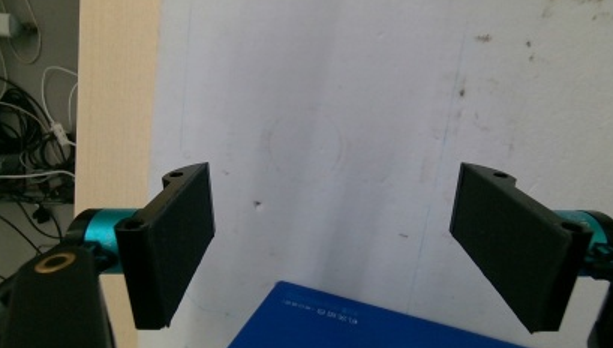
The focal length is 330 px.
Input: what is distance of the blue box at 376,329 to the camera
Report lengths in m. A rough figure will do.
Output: Approximately 0.19 m.
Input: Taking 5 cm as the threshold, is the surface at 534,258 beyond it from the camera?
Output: yes
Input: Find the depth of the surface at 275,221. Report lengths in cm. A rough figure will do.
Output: Roughly 23 cm.
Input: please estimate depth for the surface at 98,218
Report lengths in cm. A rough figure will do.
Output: Depth: 8 cm.
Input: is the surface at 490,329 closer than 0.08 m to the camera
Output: no
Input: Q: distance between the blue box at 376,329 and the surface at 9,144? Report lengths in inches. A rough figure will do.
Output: ~56 in
